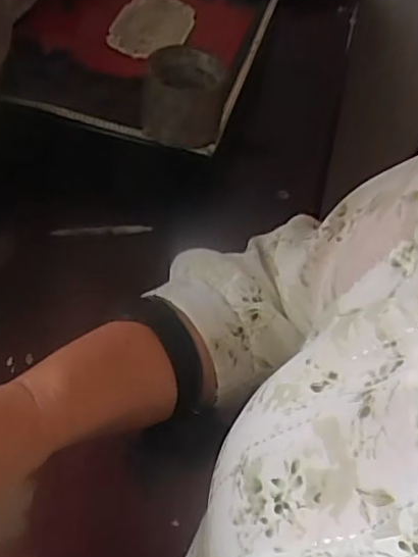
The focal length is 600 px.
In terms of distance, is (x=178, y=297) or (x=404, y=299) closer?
(x=404, y=299)

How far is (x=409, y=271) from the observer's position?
273 mm

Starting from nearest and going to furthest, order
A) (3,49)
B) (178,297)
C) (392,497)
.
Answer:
(392,497), (178,297), (3,49)

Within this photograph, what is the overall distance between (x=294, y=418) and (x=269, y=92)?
0.892 meters

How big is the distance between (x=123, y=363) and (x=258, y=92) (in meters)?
0.833

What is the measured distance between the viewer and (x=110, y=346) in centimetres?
30.3

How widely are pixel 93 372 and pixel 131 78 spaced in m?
0.541

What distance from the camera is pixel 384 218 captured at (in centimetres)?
31.1

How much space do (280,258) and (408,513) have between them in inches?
7.43

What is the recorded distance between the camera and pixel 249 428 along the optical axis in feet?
0.928

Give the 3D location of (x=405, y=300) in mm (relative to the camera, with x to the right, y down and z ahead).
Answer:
(76, 11, 248)

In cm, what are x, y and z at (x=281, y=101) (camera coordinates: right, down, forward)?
(11.6, -28.8, 110.6)

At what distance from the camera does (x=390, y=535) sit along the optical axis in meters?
0.202

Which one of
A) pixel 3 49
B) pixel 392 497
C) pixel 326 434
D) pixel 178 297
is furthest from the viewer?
pixel 3 49

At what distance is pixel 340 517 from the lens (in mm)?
225

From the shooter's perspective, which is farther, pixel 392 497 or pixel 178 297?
pixel 178 297

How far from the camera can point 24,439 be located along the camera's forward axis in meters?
0.253

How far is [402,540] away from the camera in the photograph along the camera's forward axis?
198 mm

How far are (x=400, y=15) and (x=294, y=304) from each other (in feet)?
3.749

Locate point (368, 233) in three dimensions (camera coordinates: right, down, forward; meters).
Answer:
(0.077, -0.020, 0.316)

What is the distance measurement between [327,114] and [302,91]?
0.087m

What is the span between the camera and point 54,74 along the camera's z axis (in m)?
0.735

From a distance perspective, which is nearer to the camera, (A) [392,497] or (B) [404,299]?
(A) [392,497]
